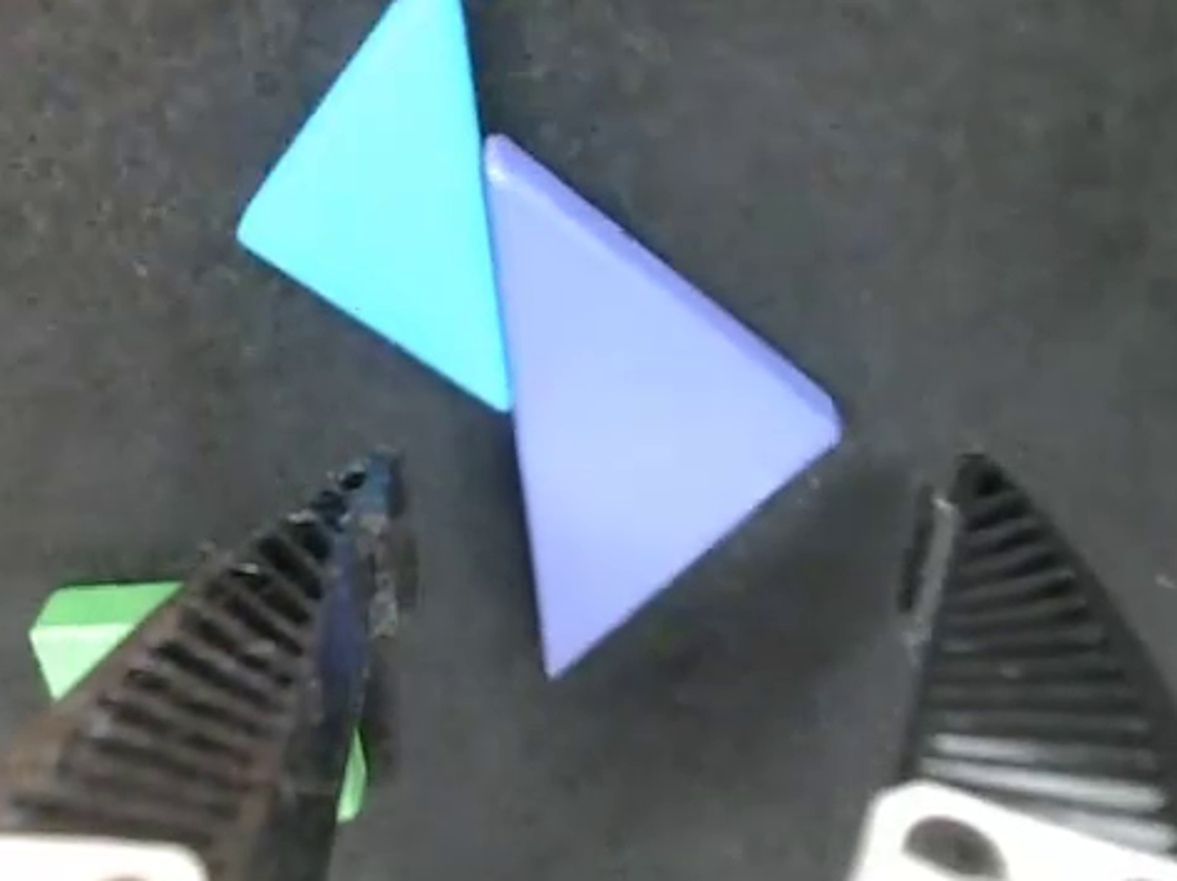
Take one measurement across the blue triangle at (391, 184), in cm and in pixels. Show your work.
Real size: about 2.3 cm
Edges: (253, 200), (482, 175)
Size in the image = sqrt((482 - 253)^2 + (200 - 175)^2) = 230 px
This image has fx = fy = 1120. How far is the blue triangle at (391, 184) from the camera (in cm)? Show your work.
Distance from the camera = focal length * real size / size in the image = 1120 * 2.3 / 230 = 11.2 cm
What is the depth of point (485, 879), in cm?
17.2
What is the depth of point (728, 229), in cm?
12.1
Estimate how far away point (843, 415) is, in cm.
13.3
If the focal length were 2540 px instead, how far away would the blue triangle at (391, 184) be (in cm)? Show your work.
Distance from the camera = focal length * real size / size in the image = 2540 * 2.3 / 230 = 25.4 cm
